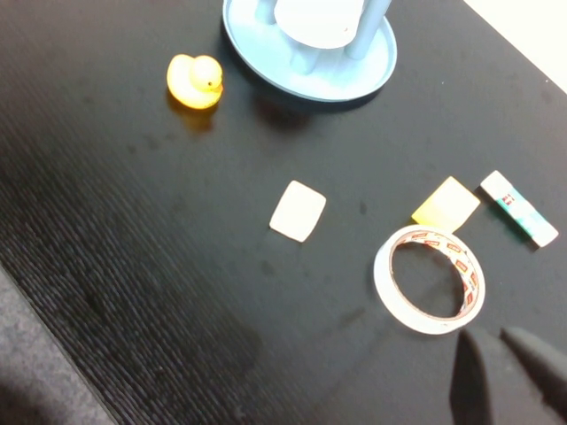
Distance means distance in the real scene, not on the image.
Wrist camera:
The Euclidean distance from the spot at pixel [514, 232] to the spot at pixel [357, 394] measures 9.8 in.
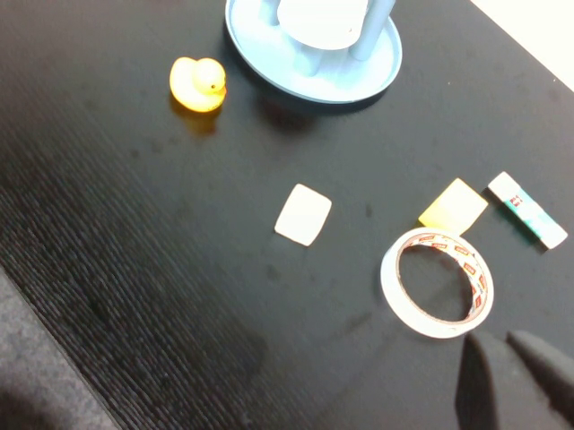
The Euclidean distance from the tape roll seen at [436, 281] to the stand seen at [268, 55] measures 11.2 in.
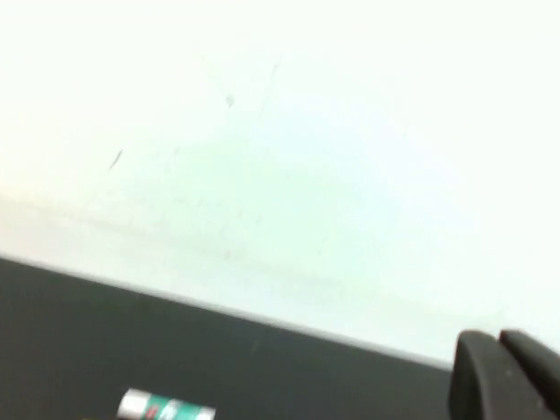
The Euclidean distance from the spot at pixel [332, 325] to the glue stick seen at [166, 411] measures 11.9 in.
